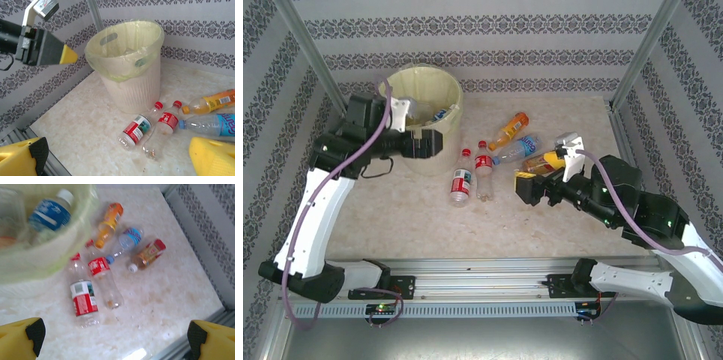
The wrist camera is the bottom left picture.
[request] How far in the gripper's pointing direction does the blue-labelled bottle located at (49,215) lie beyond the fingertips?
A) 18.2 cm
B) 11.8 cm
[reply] A
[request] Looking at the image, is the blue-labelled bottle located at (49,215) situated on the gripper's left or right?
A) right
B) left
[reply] B
